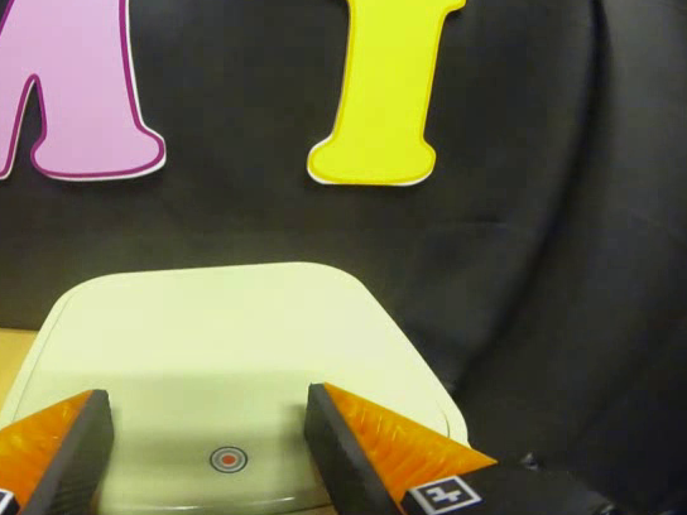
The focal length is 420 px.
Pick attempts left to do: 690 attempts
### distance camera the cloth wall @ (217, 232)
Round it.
Roughly 46 centimetres from the viewpoint.

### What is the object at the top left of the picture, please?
Part of a pink letter shape.

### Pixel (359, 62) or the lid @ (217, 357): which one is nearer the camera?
The lid @ (217, 357) sits closer.

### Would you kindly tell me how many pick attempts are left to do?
There are 690 attempts left to do.

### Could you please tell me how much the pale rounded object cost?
The photo can't tell me its price.

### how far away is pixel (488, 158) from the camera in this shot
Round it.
That's 51 centimetres.

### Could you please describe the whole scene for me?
A gripper with dark and orange fingers is held over a pale, rounded object with a small ringed dot on it. Behind it is a dark, fabric-like backdrop with parts of a pink letter and a yellow letter on it.

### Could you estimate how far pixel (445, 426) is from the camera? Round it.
Roughly 17 centimetres.

